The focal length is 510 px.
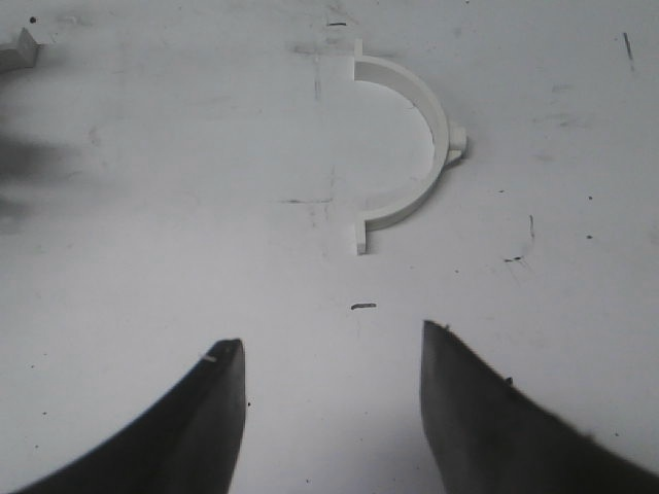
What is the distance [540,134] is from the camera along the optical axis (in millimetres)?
346

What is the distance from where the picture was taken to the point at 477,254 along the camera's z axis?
319 mm

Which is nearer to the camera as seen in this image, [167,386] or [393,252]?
[167,386]

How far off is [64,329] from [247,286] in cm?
11.3

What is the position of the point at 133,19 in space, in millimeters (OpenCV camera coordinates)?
(-147, -165, 391)

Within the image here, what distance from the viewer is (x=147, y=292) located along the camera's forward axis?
0.32 meters

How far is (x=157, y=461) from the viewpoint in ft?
0.23

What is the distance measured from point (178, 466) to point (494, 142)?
32.1 centimetres

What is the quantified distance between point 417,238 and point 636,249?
5.28 inches

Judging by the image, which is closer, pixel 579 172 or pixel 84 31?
pixel 579 172

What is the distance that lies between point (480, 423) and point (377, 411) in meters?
0.22

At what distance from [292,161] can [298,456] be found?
18.4cm

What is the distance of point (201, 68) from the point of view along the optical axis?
14.70 inches

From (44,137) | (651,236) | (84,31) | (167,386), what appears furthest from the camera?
(84,31)

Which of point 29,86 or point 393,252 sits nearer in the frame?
point 393,252

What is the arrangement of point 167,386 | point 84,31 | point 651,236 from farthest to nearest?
point 84,31 > point 651,236 > point 167,386

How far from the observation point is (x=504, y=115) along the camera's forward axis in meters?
0.35

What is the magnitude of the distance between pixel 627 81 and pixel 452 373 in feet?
1.15

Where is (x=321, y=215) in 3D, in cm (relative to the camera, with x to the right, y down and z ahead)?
(-0.3, -1.3, 33.1)

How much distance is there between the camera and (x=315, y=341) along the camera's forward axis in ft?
1.00

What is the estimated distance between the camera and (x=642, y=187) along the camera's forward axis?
330mm

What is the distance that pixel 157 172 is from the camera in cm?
34.6

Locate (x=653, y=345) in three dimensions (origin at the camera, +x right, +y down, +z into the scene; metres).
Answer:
(0.190, 0.064, 0.297)
